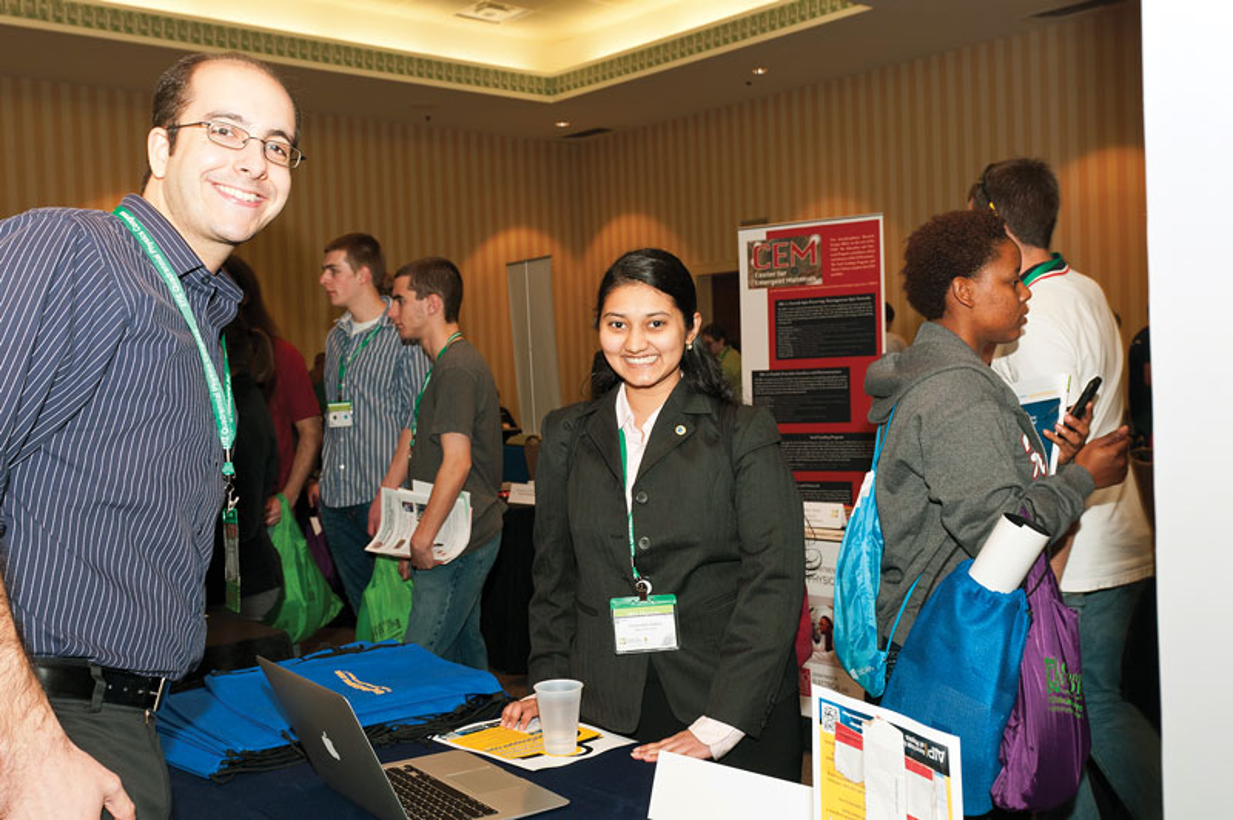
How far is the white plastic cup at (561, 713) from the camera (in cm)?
166.8
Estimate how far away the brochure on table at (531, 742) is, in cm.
174.8
